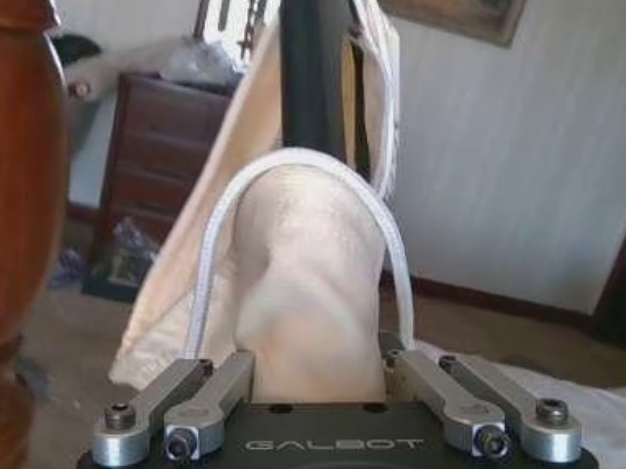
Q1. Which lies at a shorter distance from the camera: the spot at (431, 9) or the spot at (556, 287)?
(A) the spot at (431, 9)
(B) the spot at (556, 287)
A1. (A)

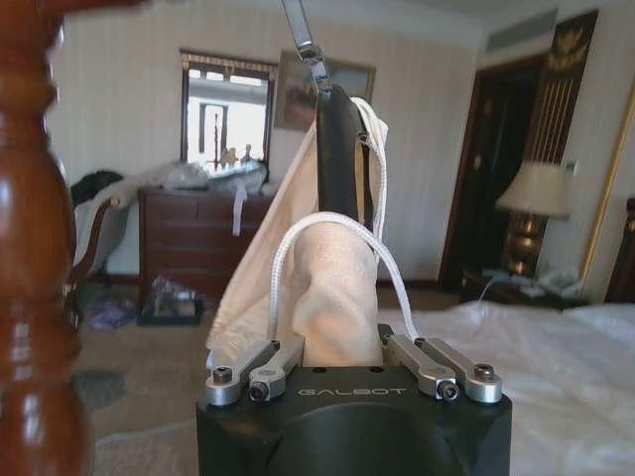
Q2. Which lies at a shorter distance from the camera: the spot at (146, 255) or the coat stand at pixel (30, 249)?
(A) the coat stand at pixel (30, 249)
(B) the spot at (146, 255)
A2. (A)

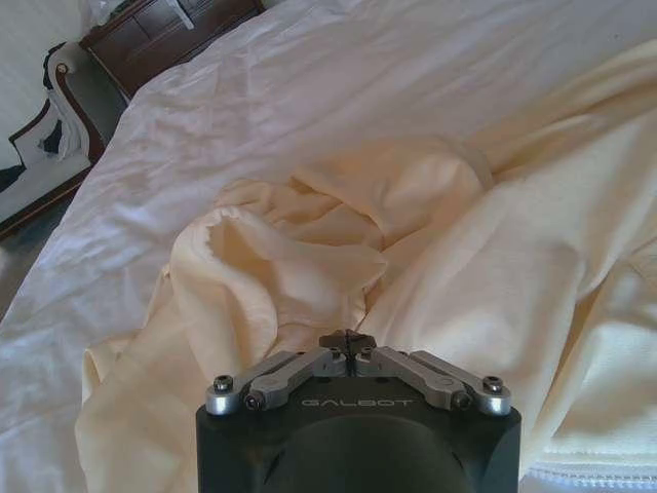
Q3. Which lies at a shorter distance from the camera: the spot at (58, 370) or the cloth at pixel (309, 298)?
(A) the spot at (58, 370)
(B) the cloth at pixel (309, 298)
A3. (B)

